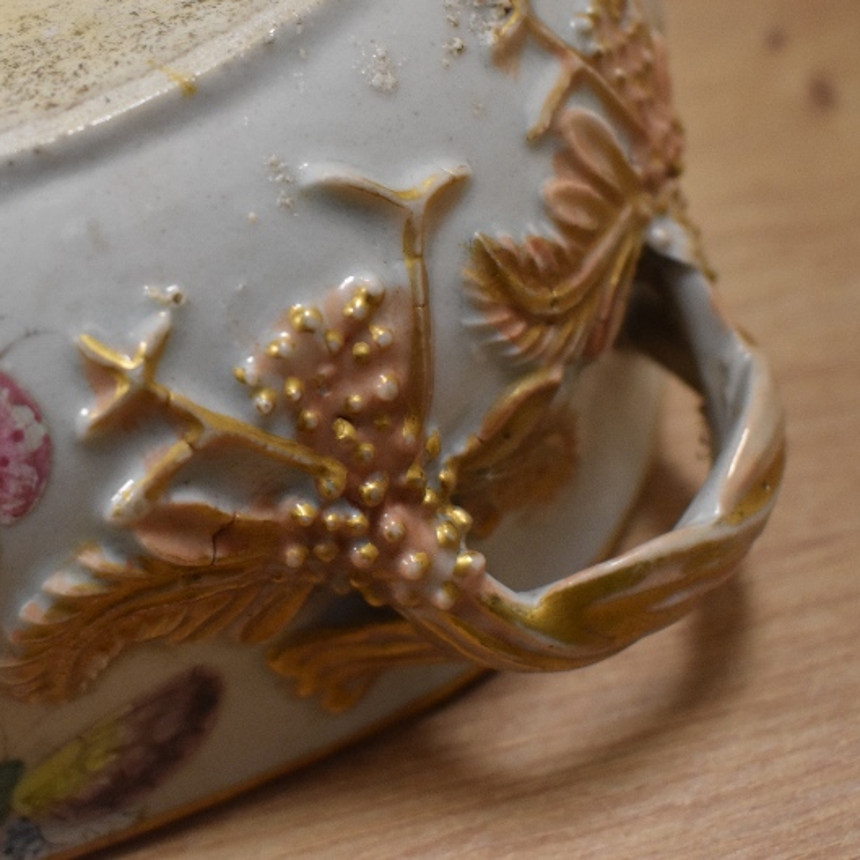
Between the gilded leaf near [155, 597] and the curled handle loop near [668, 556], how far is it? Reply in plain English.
A straight line from the curled handle loop near [668, 556] to the gilded leaf near [155, 597] would be 7.3cm long.
